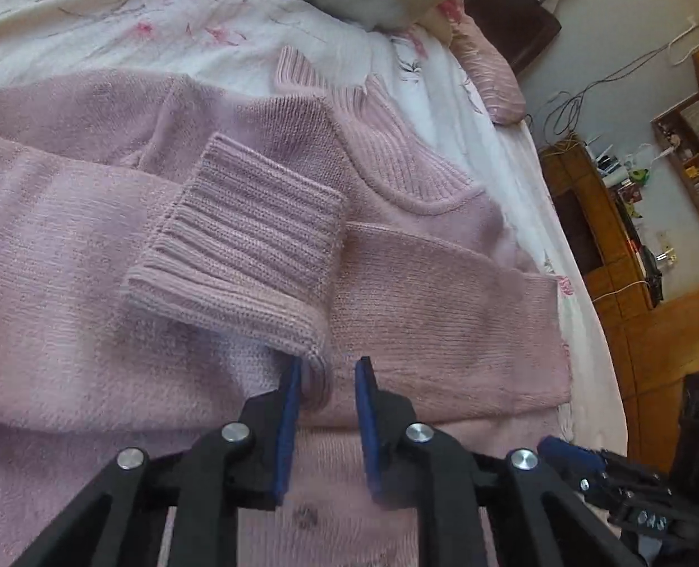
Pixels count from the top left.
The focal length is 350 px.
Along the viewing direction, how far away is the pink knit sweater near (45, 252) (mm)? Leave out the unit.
96
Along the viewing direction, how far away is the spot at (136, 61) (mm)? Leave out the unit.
160
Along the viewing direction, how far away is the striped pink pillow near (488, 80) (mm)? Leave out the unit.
711
